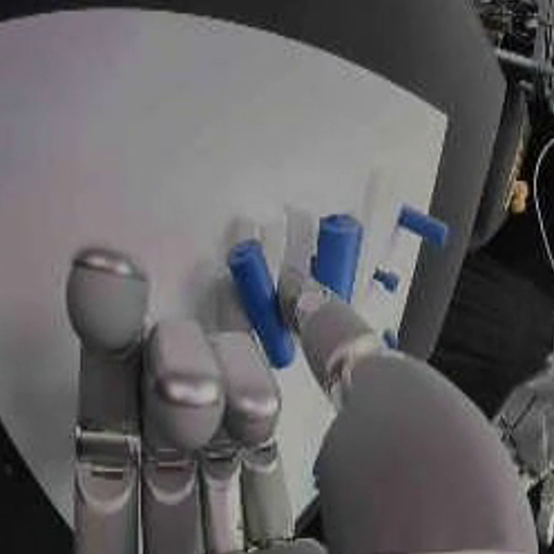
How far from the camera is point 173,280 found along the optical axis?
0.121 metres

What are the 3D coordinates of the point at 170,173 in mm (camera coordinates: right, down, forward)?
(-39, -32, 108)

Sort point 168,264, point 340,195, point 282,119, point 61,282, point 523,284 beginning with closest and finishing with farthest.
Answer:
point 61,282, point 168,264, point 282,119, point 340,195, point 523,284

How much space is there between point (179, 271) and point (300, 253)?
7.5 centimetres

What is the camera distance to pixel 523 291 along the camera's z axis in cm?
211.0

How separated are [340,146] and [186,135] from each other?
0.097 meters

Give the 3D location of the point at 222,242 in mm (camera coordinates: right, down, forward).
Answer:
(-24, -13, 134)

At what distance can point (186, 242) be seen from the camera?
0.121 meters

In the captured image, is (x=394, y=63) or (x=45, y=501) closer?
(x=45, y=501)

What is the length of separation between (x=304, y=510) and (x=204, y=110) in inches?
15.25

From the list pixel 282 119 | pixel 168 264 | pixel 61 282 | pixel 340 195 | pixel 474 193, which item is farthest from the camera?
pixel 474 193

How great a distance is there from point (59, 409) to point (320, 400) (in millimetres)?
214

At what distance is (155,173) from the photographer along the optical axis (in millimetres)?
104

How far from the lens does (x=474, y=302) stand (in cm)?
182.1

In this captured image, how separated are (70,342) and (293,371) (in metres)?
0.150

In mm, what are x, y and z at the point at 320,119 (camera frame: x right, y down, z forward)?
(22, -68, 156)

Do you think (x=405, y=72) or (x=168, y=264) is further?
(x=405, y=72)

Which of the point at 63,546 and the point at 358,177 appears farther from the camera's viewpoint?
the point at 358,177

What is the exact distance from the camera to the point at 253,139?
0.130 m

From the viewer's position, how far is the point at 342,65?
0.156 metres

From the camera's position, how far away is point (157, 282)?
0.116 meters

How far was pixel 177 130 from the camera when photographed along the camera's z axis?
0.105m

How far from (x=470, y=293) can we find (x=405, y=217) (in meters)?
2.083
